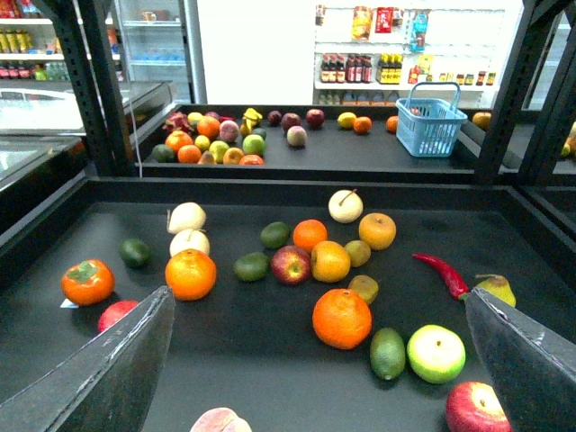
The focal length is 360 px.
Q1. From the camera, how far is the green apple at (436, 353) in centimetres? Answer in a sentence.
A1. From the viewpoint of this photo, the green apple at (436, 353) is 52.2 cm away.

Q2. From where this photo was taken, how far away is pixel (521, 216) in centimetres? Answer in a sentence.
A2. The camera's distance to pixel (521, 216) comes out to 89.1 cm.

Q3. What's the camera depth reading for the golden apple at (377, 231) in centimetres? Answer in a sentence.
A3. Measured from the camera, the golden apple at (377, 231) is 80.5 cm away.

Q4. Using depth, how far is the golden apple at (377, 231) from the red chilli at (442, 272) in centimetres? Answer in a sentence.
A4. The estimated distance from the red chilli at (442, 272) to the golden apple at (377, 231) is 15.9 cm.

